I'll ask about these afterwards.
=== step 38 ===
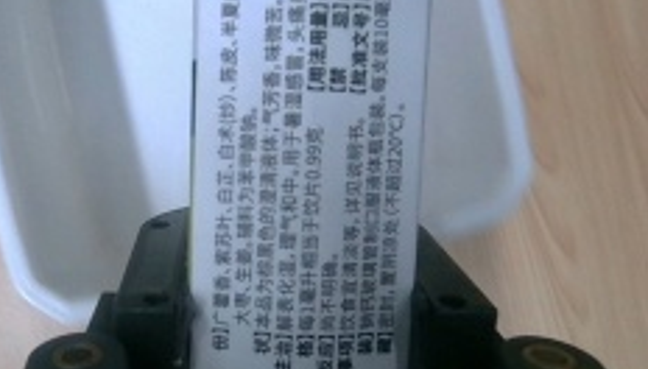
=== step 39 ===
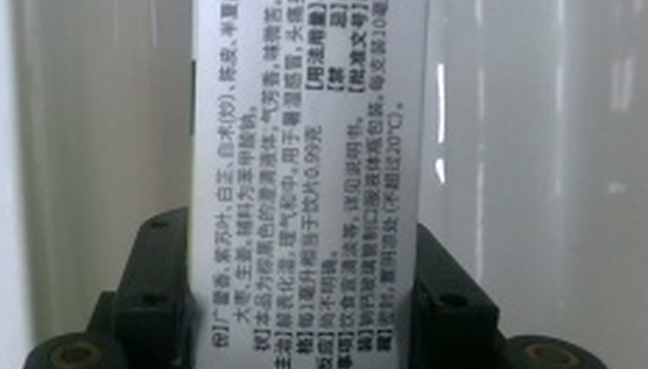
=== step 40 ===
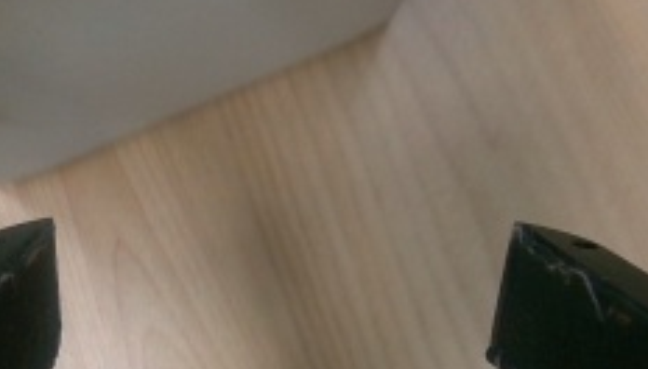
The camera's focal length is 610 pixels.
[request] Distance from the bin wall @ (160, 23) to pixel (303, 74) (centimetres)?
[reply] About 8.6 cm, straight-line.
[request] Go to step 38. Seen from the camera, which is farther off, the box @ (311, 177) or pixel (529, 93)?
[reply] That's pixel (529, 93).
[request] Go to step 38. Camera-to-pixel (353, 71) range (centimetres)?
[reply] That's 7.9 cm.
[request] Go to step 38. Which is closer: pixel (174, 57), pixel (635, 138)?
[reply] Pixel (174, 57).
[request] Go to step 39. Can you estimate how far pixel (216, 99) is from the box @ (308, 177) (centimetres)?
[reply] About 1.5 cm apart.
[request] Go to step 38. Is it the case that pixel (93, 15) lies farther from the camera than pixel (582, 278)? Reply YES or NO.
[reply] NO.
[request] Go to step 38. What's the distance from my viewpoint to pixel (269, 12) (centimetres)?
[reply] I'd estimate 7.6 cm.
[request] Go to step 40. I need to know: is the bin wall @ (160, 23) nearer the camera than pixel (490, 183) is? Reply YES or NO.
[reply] YES.
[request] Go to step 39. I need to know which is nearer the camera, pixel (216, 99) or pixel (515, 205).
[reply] Looks like pixel (216, 99).
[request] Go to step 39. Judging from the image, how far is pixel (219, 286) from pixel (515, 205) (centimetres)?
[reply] ~19.4 cm
